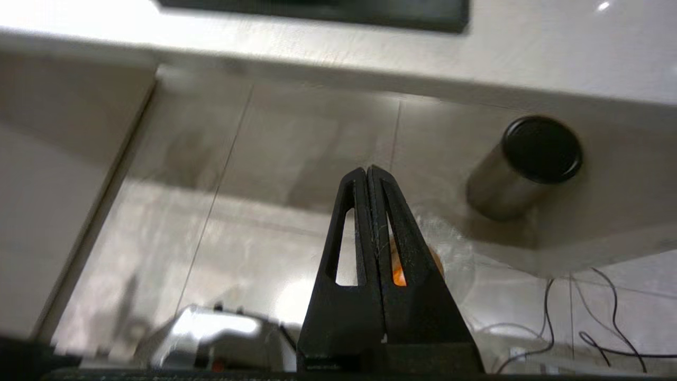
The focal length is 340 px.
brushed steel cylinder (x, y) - (497, 195)
